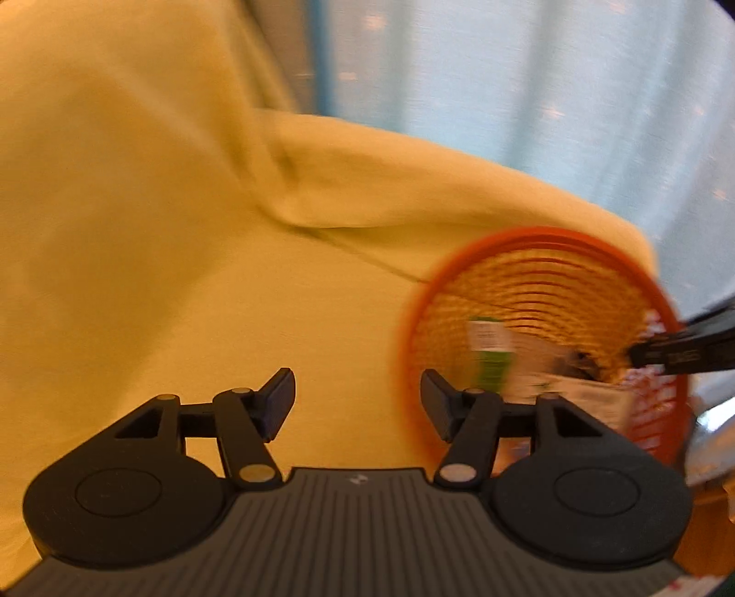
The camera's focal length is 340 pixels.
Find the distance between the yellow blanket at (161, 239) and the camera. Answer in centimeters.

32.5

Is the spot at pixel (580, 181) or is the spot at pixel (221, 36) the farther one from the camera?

spot at pixel (580, 181)

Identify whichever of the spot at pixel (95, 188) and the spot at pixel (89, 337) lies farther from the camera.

spot at pixel (89, 337)

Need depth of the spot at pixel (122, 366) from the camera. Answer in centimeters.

31.5

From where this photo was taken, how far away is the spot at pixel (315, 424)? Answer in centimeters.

31.1

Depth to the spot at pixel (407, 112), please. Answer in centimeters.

41.8

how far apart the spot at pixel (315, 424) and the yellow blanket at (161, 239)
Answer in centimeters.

24.9

